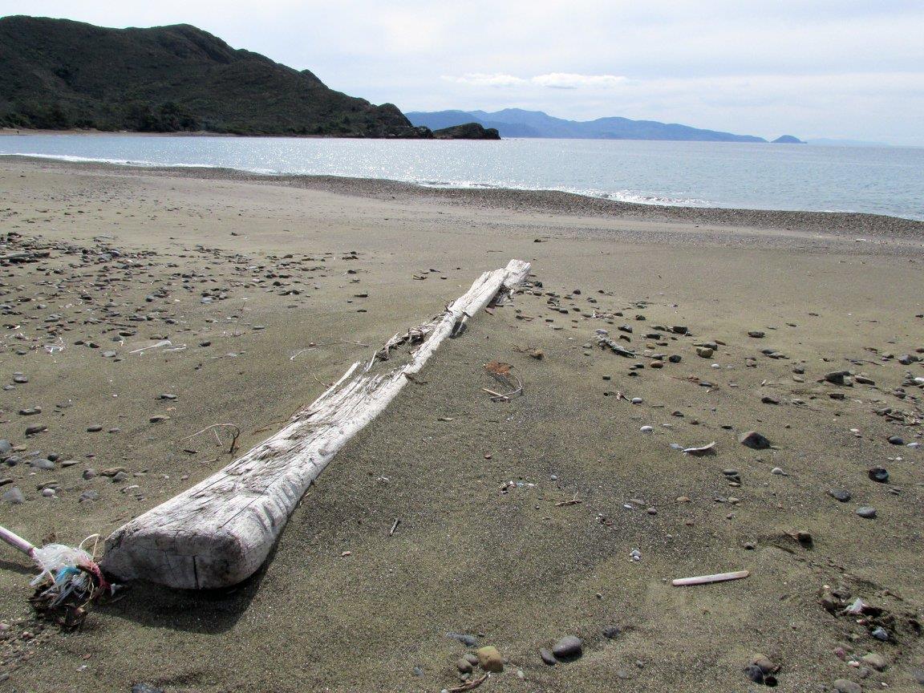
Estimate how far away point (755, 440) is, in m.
4.16
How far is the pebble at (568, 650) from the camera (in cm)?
239.8
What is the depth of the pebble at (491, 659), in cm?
232.2
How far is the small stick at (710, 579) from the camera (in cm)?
283.6
